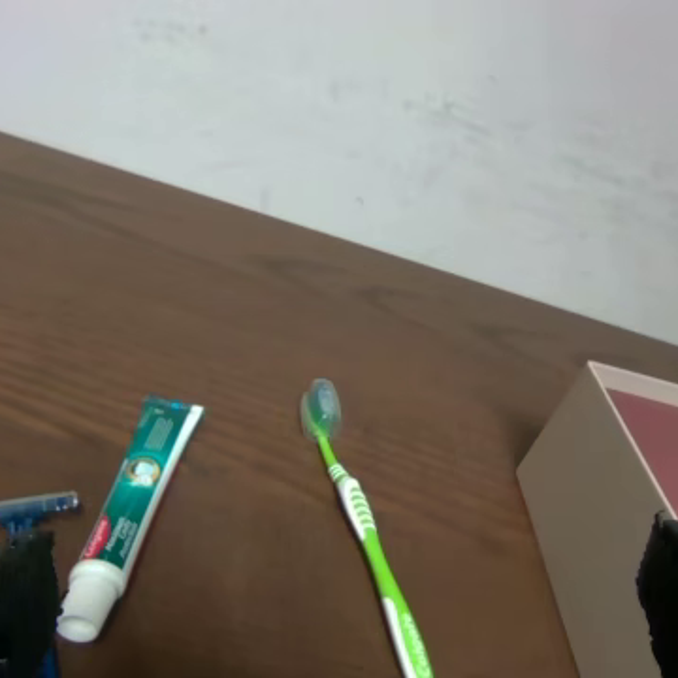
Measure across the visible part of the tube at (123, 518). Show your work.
Physical size ≈ 2.1 cm
Edge pixels: (102, 509), (147, 529)
Size in pixels = √((147 − 102)² + (529 − 509)²) = 49 px
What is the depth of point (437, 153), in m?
0.571
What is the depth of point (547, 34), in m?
0.511
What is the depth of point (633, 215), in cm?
58.9
